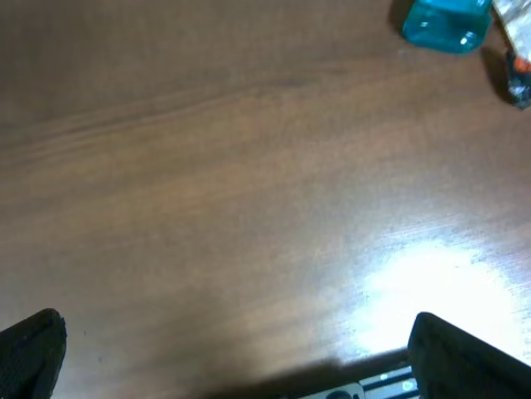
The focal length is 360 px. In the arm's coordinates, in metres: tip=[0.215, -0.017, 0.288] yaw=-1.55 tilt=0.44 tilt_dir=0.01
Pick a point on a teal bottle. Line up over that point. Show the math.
Teal bottle: pixel (446, 23)
Going straight down, the gripper lands at: (236, 234)
Error right in the image ≈ 0.219 m
Error up in the image ≈ 0.222 m
Image right, in the arm's axes = (cos(yaw), sin(yaw)) = (cos(-1.55), sin(-1.55)) = (0.021, -1.000)
Image up, in the arm's axes = (-sin(yaw), cos(yaw)) = (1.000, 0.021)
Move = error right · image right + error up · image up = 0.219 · (0.021, -1.000) + 0.222 · (1.000, 0.021) = (0.227, -0.214) m
Goal = tip + move = (0.215, -0.017) + (0.227, -0.214) = (0.442, -0.231) m
Distance to move = √(0.227² + (-0.214)²) = 0.312 m
Lined up to begin with (within 0.02 m)? 0.312 ≥ 0.02, so no
